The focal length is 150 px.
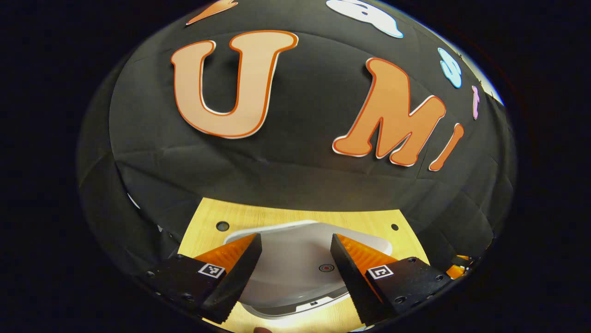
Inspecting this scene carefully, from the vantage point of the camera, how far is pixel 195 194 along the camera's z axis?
0.550 meters

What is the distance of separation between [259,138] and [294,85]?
16.4 cm

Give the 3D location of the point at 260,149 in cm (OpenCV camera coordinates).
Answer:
(-9.0, -6.6, 37.2)

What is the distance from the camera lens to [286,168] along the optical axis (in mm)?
427

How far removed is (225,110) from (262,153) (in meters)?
0.159

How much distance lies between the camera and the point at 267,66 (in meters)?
0.209

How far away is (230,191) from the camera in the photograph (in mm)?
535

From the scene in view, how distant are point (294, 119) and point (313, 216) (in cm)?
51.0

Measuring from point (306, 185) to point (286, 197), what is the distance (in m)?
0.112

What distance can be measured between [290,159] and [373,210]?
0.609 meters

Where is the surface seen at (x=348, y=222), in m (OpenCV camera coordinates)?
(0.257, 0.279, 0.650)

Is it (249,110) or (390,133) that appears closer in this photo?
(249,110)

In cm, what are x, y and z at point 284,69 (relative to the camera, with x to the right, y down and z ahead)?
(-2.1, -22.8, 22.6)

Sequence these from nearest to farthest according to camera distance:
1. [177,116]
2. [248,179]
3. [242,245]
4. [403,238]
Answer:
1. [242,245]
2. [177,116]
3. [248,179]
4. [403,238]

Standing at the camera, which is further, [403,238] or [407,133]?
[403,238]

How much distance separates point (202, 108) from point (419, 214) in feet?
4.217

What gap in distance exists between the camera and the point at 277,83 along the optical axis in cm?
24.7

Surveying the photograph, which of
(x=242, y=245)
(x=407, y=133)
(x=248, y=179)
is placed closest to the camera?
(x=242, y=245)

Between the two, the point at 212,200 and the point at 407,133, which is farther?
the point at 212,200

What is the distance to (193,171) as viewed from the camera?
1.374 ft

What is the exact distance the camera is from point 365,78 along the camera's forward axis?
23.8 centimetres

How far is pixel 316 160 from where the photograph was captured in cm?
40.7

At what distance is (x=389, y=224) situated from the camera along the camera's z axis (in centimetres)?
65.7
